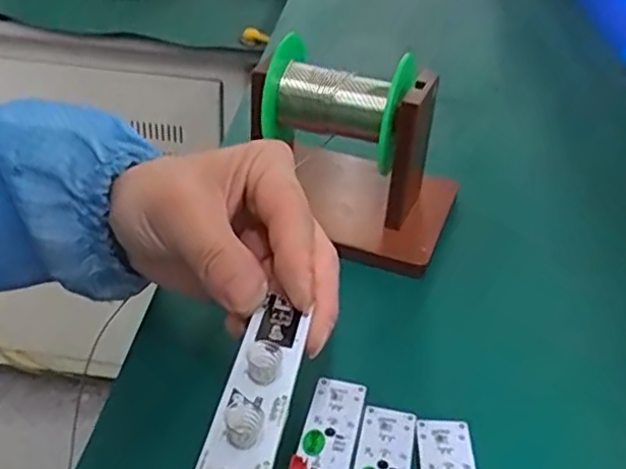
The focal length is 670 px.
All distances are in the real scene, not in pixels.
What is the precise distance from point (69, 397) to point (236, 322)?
1.06 meters

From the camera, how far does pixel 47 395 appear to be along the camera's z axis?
1.20 meters

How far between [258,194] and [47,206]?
9.6 centimetres

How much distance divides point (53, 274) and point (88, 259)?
17 millimetres

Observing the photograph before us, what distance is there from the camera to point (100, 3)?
2.915ft

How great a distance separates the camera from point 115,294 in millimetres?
332

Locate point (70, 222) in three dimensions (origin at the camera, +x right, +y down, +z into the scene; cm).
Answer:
(-11.0, -0.5, 30.1)

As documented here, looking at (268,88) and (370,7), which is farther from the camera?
(370,7)

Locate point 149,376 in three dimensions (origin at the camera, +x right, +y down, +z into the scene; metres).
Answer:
(-0.074, 0.064, 0.301)

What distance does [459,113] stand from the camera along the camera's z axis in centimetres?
77.8

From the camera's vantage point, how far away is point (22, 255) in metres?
0.31

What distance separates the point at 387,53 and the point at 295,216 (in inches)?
18.34

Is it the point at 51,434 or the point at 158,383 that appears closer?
the point at 158,383

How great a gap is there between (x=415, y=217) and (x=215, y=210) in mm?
196

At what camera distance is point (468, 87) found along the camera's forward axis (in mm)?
738

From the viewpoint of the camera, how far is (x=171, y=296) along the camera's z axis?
32.5 centimetres

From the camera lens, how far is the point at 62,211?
0.30m

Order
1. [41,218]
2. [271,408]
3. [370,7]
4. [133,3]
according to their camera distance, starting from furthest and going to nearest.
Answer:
[133,3] > [370,7] > [41,218] > [271,408]

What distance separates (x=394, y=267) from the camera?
1.215 feet

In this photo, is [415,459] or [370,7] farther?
[370,7]

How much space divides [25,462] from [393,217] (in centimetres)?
100.1

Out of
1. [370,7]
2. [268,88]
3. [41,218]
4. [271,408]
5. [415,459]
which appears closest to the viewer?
[271,408]

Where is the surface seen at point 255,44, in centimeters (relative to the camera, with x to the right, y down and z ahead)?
(-6.4, -21.4, 74.7)
